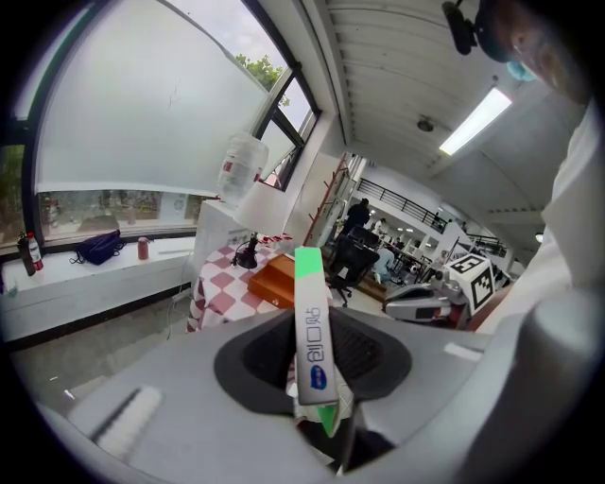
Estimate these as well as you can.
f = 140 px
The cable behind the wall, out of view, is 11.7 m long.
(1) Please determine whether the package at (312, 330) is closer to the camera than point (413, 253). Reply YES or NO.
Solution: YES
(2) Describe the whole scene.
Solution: A wide fisheye view shows a gripper in the foreground holding a slim box inside a large indoor room. Behind it are a table with a checkered cloth and a lamp, a window with a pale blind, and a ledge with a few items on it. Farther back there is a work area with chairs and people, and someone is partly visible at the upper right.
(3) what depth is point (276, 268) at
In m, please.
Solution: 0.58
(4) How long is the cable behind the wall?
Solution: 11.7 m
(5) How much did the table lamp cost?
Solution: The photo can't show what the lamp cost, so I can't tell.
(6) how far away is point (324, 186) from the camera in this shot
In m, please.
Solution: 2.01
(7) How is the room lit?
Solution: Daylight from windows plus ceiling lights
